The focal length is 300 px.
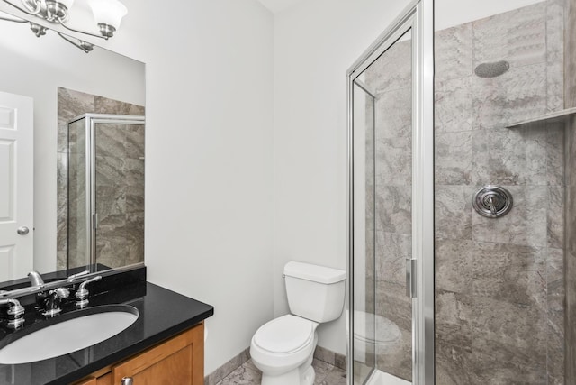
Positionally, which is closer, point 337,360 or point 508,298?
point 508,298

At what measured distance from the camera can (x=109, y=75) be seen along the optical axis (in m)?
1.43

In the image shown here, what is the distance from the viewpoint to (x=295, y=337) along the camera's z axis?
5.91ft

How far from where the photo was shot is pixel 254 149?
88.7 inches

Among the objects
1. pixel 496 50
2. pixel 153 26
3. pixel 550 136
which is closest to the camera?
pixel 550 136

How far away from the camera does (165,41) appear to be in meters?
1.64

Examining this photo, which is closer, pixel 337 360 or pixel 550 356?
pixel 550 356

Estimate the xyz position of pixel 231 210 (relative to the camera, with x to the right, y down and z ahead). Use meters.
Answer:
(-0.39, 0.12, 2.07)

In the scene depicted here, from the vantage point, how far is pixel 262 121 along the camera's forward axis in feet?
7.64

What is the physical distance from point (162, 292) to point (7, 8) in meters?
1.27

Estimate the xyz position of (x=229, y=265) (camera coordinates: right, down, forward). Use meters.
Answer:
(-0.40, 0.50, 2.06)

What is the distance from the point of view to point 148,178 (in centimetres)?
158

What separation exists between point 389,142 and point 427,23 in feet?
1.40

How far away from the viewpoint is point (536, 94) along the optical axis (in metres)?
1.07

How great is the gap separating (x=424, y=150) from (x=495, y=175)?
1.71 ft

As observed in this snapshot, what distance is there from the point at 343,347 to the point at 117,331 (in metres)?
1.54

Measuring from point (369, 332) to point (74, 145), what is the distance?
1603 millimetres

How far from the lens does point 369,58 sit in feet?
4.49

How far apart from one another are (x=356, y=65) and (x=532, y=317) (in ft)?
4.28

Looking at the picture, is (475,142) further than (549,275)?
Yes

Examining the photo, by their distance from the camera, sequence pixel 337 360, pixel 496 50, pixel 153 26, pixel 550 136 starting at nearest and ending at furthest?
1. pixel 550 136
2. pixel 496 50
3. pixel 153 26
4. pixel 337 360

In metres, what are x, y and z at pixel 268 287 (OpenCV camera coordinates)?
(-0.16, 0.76, 2.41)

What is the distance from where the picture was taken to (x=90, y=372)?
2.62 ft
